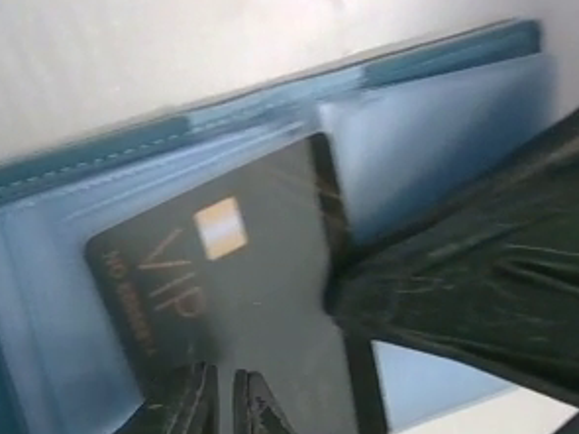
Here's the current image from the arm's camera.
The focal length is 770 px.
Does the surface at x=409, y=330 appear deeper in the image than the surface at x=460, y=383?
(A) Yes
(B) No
(B)
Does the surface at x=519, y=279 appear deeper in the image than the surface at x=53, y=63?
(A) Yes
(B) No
(A)
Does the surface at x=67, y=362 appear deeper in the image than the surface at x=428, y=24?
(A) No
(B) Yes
(A)
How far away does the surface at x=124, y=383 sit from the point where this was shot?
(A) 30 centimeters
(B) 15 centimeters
(B)
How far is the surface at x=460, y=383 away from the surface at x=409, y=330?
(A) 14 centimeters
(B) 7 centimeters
(B)
